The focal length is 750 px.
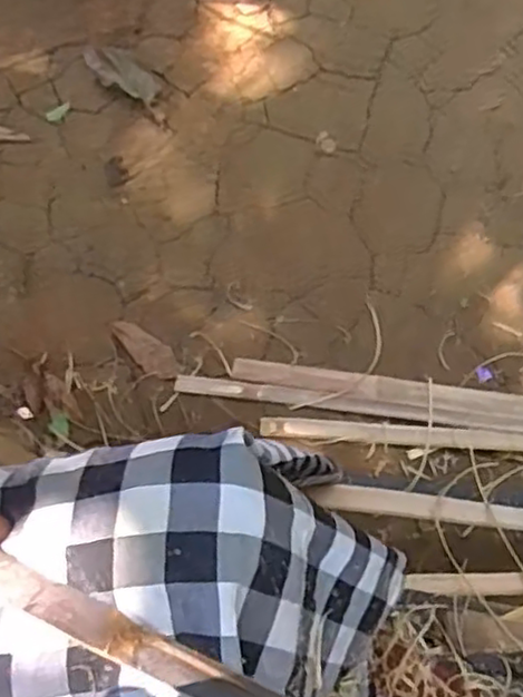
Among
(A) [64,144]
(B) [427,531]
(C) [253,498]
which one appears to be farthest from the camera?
(A) [64,144]

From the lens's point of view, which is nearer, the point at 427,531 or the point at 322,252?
the point at 427,531

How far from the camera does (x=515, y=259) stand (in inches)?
49.98

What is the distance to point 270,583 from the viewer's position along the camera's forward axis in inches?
17.12

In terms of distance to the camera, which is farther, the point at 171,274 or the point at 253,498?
the point at 171,274

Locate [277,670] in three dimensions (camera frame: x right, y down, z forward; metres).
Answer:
(0.010, 0.195, 0.439)

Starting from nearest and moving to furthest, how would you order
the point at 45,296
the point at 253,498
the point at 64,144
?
the point at 253,498, the point at 45,296, the point at 64,144

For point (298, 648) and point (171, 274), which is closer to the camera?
point (298, 648)

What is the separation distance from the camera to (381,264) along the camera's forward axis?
127.0 cm

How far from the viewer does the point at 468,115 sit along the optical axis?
139.7 centimetres

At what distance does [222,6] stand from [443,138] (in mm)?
526

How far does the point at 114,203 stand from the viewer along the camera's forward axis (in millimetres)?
1340

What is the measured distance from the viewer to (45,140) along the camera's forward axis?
1415 mm

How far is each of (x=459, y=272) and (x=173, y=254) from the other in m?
0.485

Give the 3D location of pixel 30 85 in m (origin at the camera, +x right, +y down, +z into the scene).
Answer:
(-0.423, -0.481, 1.457)

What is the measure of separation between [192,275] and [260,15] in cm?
60.2

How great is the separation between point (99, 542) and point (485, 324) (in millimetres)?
916

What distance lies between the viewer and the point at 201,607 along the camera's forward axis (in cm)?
40.3

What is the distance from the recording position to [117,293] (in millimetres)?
1261

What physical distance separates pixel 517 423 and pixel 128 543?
0.835m

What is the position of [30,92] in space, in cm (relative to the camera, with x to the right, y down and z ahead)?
(-42.0, -46.3, 144.5)

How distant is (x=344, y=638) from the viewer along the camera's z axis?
0.539 m

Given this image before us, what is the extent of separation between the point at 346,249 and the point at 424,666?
31.71 inches
